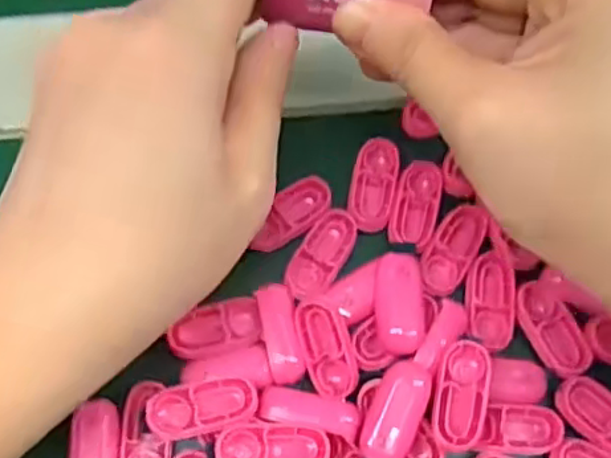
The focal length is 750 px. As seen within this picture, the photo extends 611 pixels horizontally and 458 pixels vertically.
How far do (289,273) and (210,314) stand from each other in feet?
0.101

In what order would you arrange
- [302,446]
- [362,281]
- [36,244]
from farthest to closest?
[362,281], [302,446], [36,244]

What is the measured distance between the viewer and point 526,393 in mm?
242

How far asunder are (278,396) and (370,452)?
0.034 meters

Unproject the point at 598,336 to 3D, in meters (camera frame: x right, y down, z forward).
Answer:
(0.098, 0.036, 0.254)

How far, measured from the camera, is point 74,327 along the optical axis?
176 mm

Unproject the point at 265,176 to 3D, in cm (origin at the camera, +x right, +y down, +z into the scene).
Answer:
(-1.1, -1.4, 20.0)

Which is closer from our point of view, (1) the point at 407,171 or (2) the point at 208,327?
(2) the point at 208,327

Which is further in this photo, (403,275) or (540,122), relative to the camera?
(403,275)

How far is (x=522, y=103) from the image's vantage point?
0.618ft

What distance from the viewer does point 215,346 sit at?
241 mm

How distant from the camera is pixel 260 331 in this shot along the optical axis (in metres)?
0.242

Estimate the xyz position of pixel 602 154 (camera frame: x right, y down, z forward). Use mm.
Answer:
(71, -18, 183)

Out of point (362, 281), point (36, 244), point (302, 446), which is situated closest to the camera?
point (36, 244)

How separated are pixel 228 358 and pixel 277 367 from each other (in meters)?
0.016

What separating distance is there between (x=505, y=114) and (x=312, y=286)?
91 mm

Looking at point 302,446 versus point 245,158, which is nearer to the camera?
point 245,158

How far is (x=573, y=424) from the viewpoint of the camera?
0.247 metres

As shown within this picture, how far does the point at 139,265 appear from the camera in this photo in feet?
0.593

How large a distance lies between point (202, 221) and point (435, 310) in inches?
3.88

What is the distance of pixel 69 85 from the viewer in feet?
0.590

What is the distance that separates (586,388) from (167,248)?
149 mm

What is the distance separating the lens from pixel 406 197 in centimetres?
26.9
